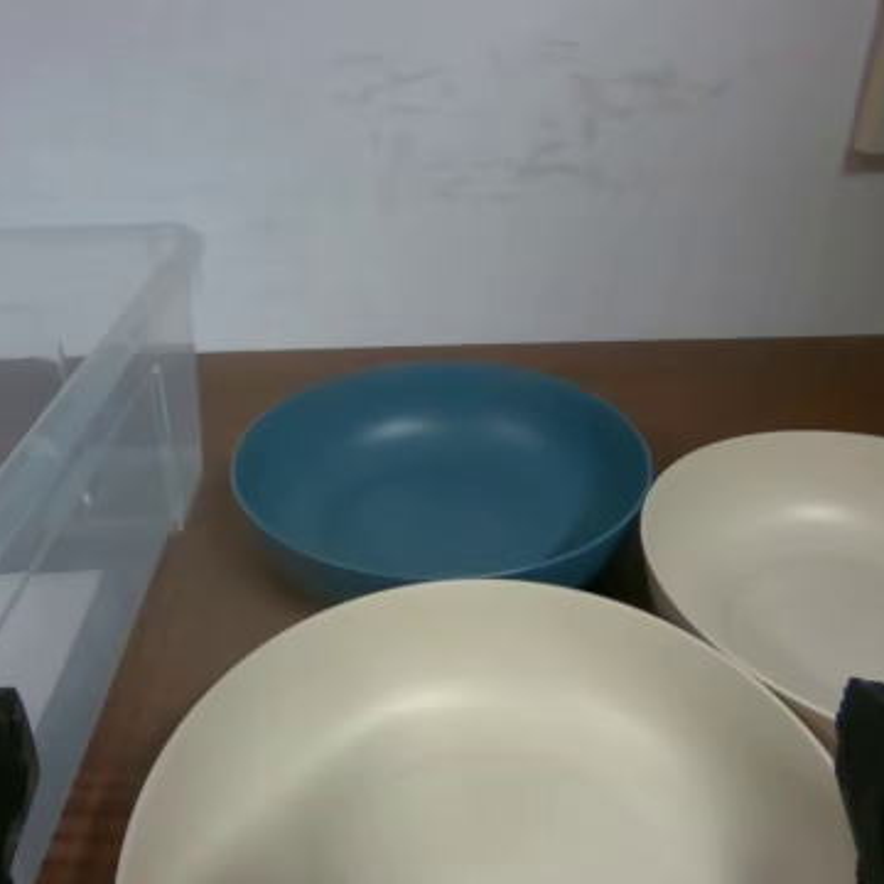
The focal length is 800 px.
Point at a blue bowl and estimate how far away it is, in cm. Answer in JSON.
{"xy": [435, 470], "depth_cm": 45.8}
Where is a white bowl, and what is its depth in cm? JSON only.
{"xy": [484, 732], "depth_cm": 28.8}
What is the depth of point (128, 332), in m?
0.309
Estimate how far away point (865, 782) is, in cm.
8.4
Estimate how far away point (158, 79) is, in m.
0.528
